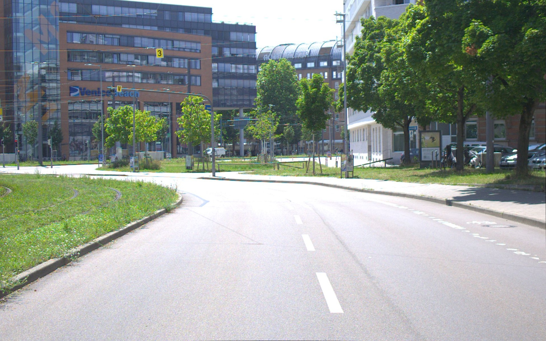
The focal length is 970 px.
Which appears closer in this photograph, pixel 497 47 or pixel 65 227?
pixel 65 227

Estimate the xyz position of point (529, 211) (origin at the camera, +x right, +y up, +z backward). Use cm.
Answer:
(643, -111, -2430)

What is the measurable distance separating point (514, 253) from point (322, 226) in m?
6.15

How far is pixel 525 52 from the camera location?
92.5ft

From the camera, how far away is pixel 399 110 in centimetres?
6148

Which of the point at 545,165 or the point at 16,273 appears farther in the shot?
the point at 545,165

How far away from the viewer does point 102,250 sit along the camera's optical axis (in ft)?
48.7

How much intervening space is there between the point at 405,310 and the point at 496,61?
21.8 metres

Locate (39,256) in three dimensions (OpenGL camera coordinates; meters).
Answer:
(-3.02, -1.15, -12.67)

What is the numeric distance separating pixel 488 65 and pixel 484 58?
0.33 m

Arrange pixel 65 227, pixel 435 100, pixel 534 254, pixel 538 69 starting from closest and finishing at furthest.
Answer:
pixel 534 254 → pixel 65 227 → pixel 538 69 → pixel 435 100

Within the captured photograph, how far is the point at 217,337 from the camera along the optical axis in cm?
825

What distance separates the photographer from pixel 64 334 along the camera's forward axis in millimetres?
8328

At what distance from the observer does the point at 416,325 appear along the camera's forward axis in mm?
8931

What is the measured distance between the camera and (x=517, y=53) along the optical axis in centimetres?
2838

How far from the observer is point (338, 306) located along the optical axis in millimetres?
10011

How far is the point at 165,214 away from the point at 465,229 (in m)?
6.98

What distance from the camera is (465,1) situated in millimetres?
31801

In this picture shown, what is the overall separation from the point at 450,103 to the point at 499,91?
1723 cm

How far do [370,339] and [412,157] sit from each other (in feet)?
212

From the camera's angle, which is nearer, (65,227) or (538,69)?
(65,227)

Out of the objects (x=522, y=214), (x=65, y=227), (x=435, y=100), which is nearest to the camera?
(x=65, y=227)

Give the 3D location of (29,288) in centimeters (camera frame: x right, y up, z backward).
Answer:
(-250, -124, -1006)
